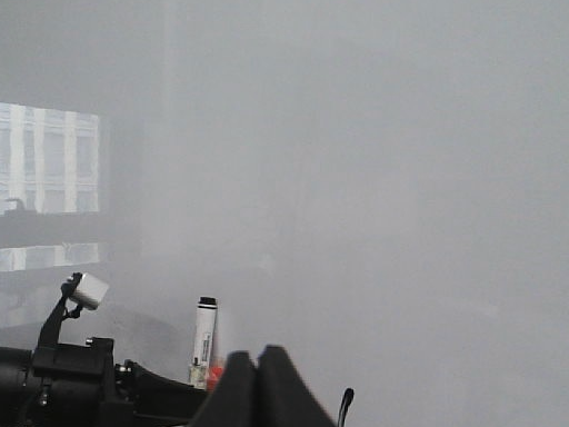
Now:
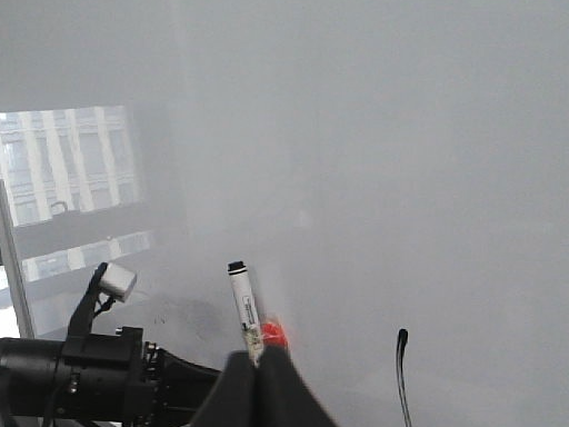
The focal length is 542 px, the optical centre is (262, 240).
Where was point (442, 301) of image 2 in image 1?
[391, 367]
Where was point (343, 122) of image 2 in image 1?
[320, 175]
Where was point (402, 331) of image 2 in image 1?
[349, 391]
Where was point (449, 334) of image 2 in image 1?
[393, 400]
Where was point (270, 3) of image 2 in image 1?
[266, 47]
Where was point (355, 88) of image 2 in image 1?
[336, 145]
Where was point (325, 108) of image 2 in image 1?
[304, 158]
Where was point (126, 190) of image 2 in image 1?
[84, 198]
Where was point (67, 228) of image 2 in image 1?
[17, 226]
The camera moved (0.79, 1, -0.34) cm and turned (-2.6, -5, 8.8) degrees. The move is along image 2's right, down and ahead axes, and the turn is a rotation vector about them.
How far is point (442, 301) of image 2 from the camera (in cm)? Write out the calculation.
In image 1: (391, 367)
Lens distortion: small
With the camera's turn undone = (391, 367) rotated by (2.6, 5, -8.8) degrees = (457, 319)
Disparity in y = 319 - 301 = 18 px
Pixels from centre = 319 - 240 = 79 px
Depth = (focal length * move down - pixels from centre * move ahead) / disparity = (542 * 1 - 79 * (-0.34)) / 18 = (542 - (-26.86)) / 18 = 568.86 / 18 = 31.6 cm
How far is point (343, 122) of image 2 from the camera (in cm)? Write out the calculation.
In image 1: (320, 175)
Lens distortion: small
With the camera's turn undone = (320, 175) rotated by (2.6, 5, -8.8) degrees = (356, 137)
Disparity in y = 137 - 122 = 15 px
Pixels from centre = 137 - 240 = -103 px
Depth = (focal length * move down - pixels from centre * move ahead) / disparity = (542 * 1 - (-103) * (-0.34)) / 15 = (542 - 35.02) / 15 = 506.98 / 15 = 33.8 cm
